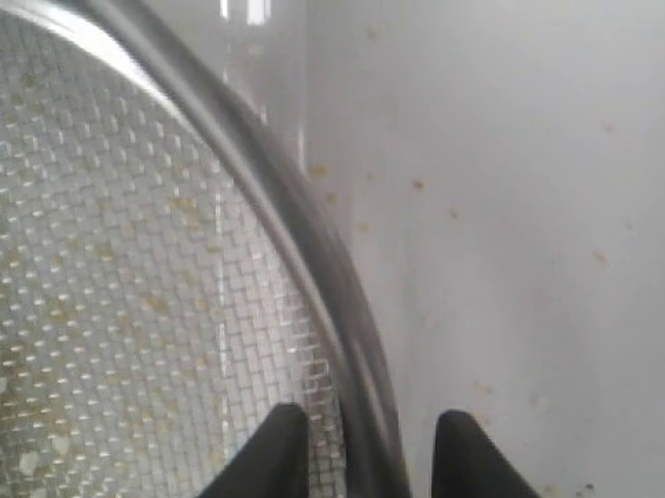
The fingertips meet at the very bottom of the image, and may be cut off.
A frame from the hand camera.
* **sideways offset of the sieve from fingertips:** 2 in left.
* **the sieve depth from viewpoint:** 5 in.
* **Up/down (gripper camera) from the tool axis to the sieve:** Up.
